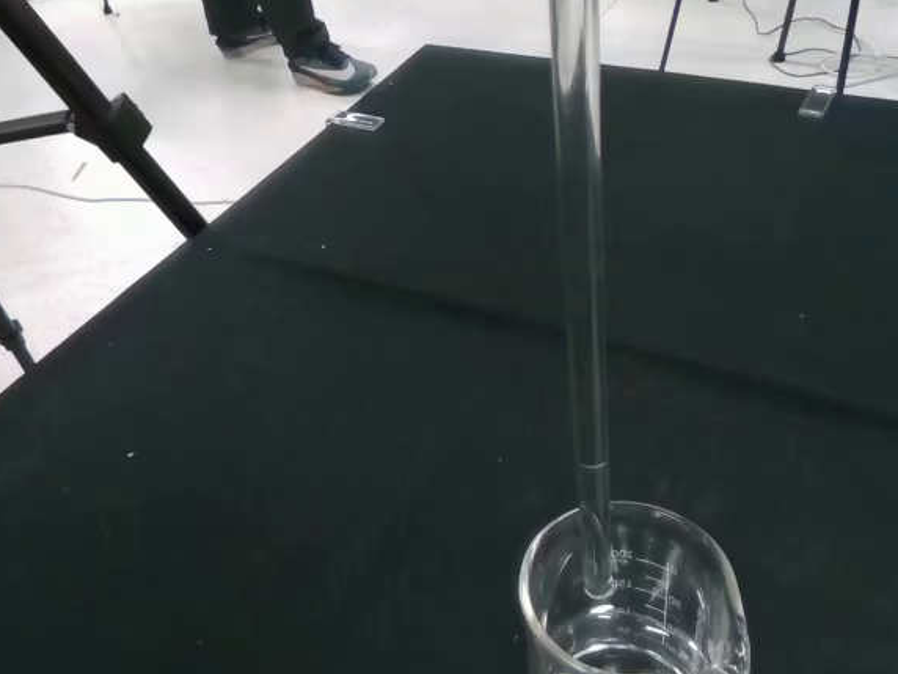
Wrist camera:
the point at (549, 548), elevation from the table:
9.1 cm.
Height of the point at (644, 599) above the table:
5.3 cm.
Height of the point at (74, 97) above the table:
9.7 cm.
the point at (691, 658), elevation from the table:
3.6 cm.
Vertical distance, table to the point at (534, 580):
9.2 cm.
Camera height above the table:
35.8 cm.
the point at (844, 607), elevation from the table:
0.0 cm.
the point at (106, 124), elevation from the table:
7.9 cm.
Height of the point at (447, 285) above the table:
0.0 cm.
